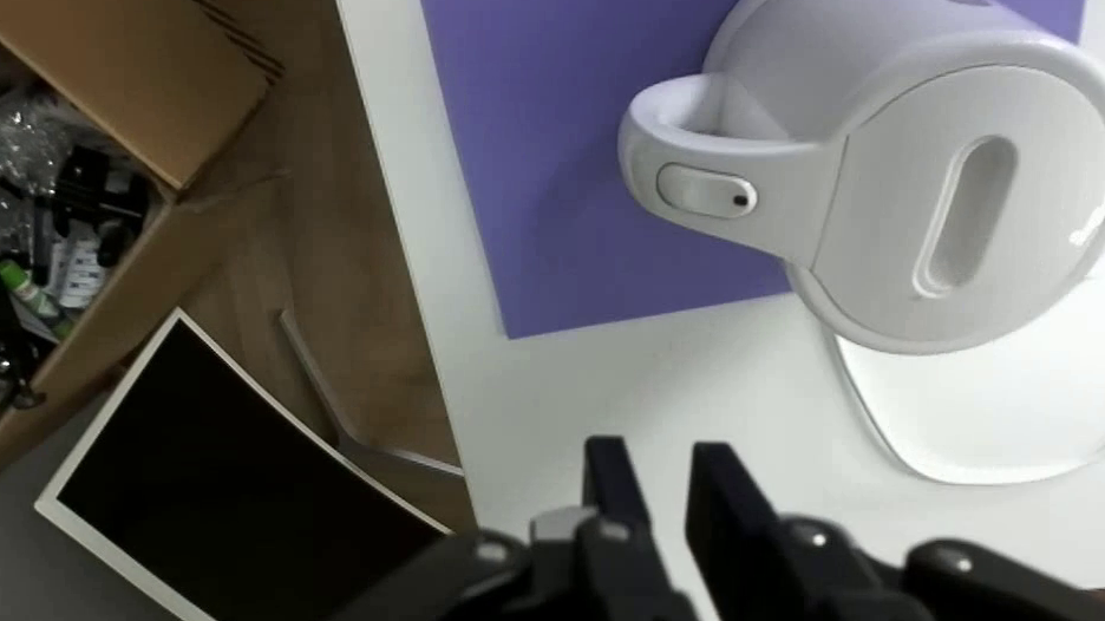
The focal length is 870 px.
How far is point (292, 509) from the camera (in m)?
1.239
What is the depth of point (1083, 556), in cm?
64.8
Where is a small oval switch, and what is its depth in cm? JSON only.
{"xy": [705, 191], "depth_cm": 32.0}
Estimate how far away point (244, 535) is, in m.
1.131
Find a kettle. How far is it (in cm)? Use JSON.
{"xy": [881, 228], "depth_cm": 31.5}
